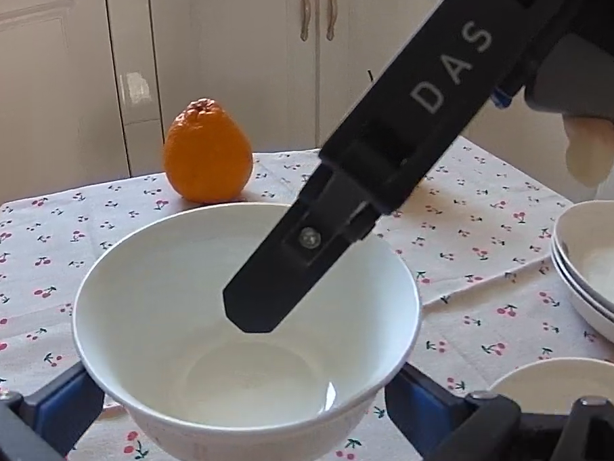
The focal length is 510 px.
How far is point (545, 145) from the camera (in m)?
0.97
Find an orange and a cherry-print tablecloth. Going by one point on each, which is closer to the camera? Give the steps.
Orange: at (208, 150), depth ≈ 43.4 cm
Cherry-print tablecloth: at (489, 259), depth ≈ 38.3 cm
Compare the depths: 38.3 < 43.4
Answer: cherry-print tablecloth
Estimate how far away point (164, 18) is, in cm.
97.7
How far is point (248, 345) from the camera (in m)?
0.19
